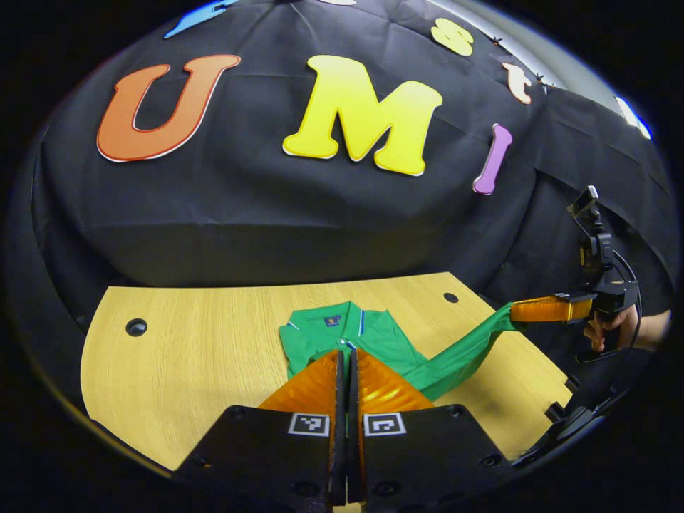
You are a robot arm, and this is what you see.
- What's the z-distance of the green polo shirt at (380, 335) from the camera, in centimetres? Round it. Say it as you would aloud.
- Forty-five centimetres
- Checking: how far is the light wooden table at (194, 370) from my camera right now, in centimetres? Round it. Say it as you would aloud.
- Twenty-seven centimetres
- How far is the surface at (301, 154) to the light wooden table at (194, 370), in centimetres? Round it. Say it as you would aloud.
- Forty-eight centimetres
